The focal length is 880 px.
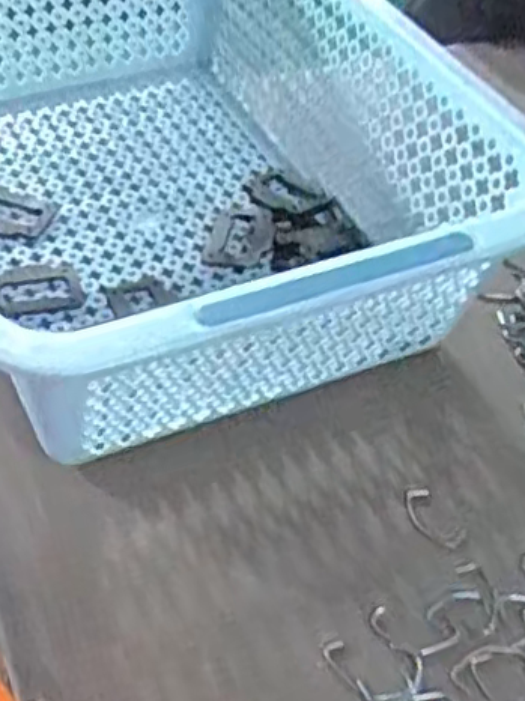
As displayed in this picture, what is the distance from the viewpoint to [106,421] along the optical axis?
0.394 meters

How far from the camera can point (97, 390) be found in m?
0.363

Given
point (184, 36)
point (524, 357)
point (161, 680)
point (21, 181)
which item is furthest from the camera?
point (184, 36)

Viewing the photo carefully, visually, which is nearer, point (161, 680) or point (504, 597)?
point (161, 680)

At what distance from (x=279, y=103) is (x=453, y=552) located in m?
0.360

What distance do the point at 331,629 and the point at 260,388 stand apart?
124mm

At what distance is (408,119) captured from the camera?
0.524 meters

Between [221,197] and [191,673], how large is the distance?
0.327 metres

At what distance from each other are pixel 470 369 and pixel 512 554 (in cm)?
11.6

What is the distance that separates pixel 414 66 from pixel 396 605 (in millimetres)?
293

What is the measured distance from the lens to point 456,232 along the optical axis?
39.0 centimetres

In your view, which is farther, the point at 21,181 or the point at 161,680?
the point at 21,181

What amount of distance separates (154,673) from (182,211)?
31.2 centimetres

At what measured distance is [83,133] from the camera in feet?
2.001

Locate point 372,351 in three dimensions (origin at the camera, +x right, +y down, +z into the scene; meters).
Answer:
(0.057, 0.001, 0.474)

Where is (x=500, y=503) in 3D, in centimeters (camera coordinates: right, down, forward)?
(11.7, 7.7, 44.7)

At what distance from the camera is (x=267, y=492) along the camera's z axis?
0.429 m

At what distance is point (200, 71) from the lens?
2.285 feet

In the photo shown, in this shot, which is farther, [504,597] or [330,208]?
[330,208]

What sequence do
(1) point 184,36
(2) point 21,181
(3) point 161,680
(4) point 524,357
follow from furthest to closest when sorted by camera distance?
(1) point 184,36, (2) point 21,181, (4) point 524,357, (3) point 161,680

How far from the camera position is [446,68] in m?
0.493

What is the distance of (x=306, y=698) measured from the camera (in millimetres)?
360

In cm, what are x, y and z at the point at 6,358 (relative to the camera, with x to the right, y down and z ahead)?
(-9.4, 0.3, 31.4)
